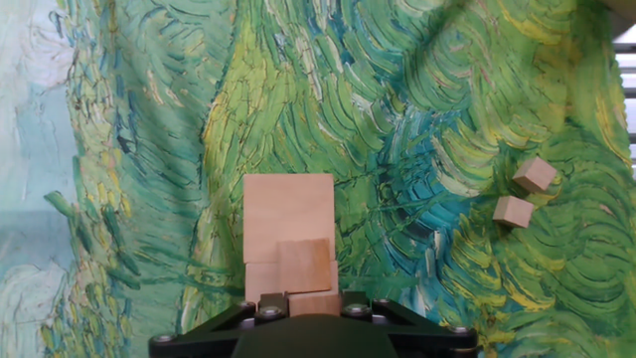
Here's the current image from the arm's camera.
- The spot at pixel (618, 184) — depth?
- About 382 millimeters
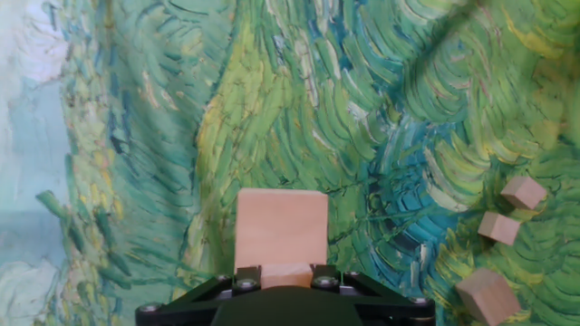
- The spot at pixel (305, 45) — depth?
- About 334 millimeters
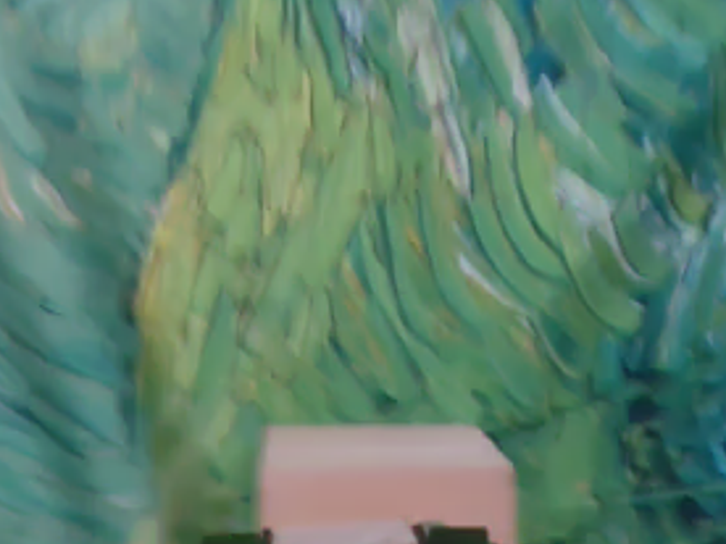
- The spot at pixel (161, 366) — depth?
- About 335 millimeters
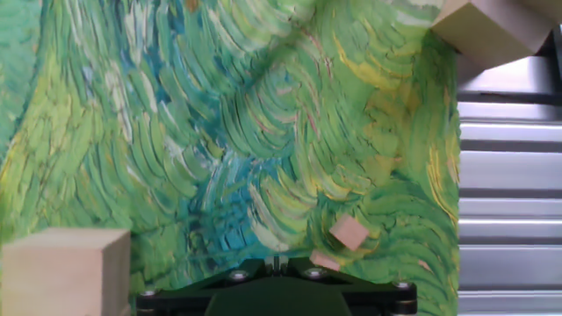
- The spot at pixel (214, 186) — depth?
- About 313 millimeters
